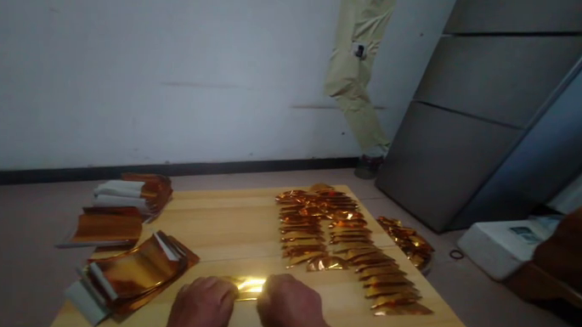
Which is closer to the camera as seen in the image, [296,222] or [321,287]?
[321,287]

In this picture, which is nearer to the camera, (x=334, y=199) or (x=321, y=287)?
(x=321, y=287)

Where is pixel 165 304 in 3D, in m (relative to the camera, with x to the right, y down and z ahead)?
(-0.194, 0.288, 0.375)

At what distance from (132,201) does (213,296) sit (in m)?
0.327

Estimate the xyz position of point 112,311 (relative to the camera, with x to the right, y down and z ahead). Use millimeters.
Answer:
(-251, 275, 339)

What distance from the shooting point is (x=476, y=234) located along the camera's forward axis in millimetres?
1138

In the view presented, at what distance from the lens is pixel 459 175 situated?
124.0cm

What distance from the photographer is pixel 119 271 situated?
0.406 m

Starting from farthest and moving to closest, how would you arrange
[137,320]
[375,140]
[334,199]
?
[375,140]
[334,199]
[137,320]

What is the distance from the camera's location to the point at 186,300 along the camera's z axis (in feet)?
1.135

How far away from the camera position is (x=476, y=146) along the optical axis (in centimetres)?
116.8

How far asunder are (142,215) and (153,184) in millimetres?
105

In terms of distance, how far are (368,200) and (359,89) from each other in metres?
0.873

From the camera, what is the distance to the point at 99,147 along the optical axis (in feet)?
4.852

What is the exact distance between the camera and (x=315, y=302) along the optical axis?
0.352 m

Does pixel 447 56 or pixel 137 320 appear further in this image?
pixel 447 56

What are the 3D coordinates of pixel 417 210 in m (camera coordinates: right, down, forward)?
(0.699, 0.347, 1.471)

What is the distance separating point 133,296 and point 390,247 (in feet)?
1.556

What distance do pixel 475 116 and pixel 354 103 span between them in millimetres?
704

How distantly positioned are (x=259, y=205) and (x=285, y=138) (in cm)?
119.2

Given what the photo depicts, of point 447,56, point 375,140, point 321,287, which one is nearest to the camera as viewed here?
point 321,287

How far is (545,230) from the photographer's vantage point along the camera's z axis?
1139 mm

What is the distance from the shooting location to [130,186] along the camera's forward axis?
0.552 meters
